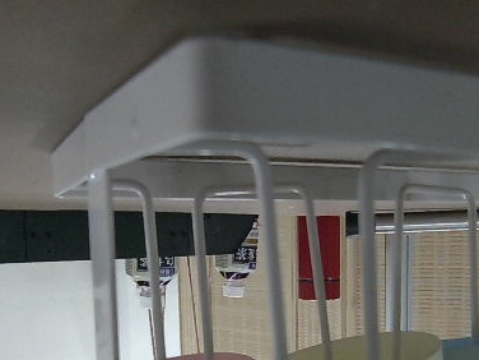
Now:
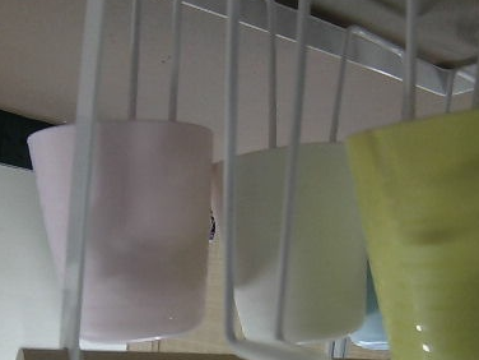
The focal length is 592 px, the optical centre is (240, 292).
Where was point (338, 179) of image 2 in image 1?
out of view
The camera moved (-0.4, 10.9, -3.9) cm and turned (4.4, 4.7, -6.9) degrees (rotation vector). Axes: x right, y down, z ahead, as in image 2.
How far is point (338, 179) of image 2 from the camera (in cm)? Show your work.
Match in image 1: out of view, so can't triangulate
Depth by eye ~ 24.6 cm
